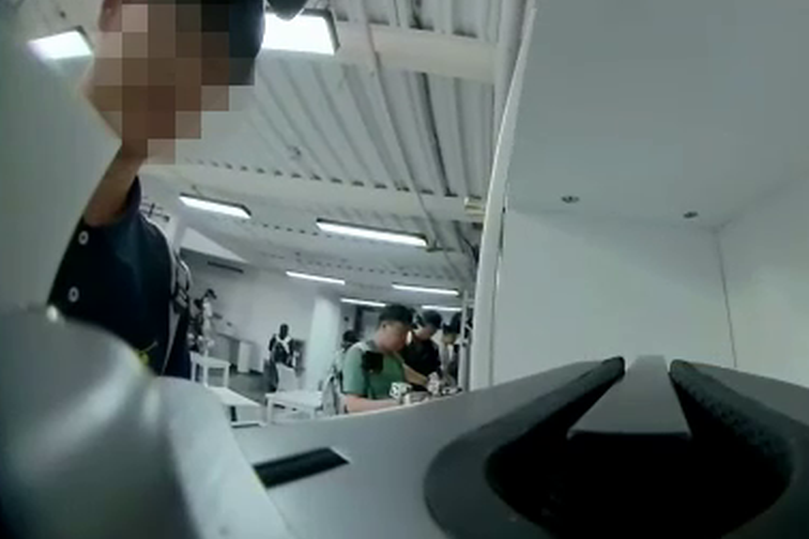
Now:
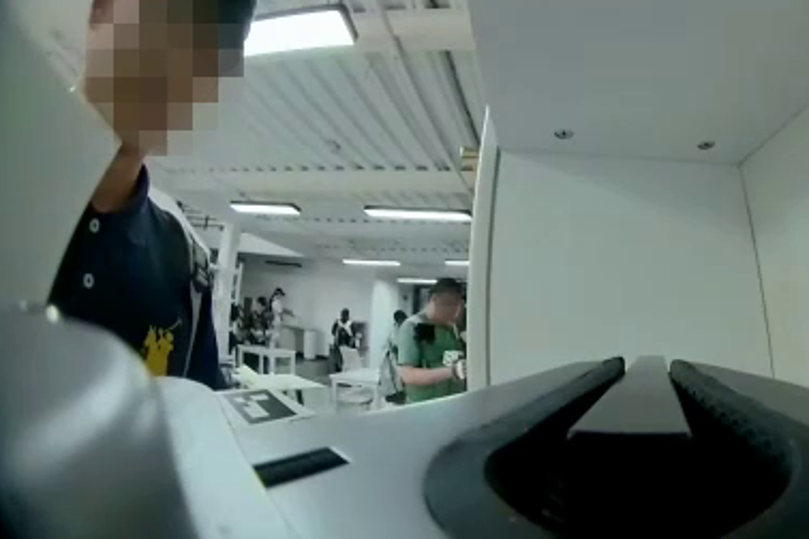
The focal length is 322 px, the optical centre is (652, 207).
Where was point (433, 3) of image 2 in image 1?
[417, 23]
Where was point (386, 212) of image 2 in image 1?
[337, 228]
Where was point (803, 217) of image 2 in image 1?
[770, 283]
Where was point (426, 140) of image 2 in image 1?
[390, 158]
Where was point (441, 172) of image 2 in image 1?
[400, 192]
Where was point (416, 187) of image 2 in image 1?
[372, 205]
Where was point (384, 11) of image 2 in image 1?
[367, 24]
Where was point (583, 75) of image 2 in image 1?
[604, 161]
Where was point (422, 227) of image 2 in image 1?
[372, 247]
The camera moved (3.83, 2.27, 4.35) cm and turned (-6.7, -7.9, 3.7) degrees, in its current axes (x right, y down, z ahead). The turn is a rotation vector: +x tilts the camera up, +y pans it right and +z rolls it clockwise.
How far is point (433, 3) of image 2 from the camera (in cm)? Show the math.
Same point in image 1: (417, 23)
Lens distortion: too large to triangulate
Estimated depth ≈ 126.3 cm
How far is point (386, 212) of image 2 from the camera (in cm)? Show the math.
Same point in image 1: (337, 228)
Lens distortion: too large to triangulate
Estimated depth ≈ 261.4 cm
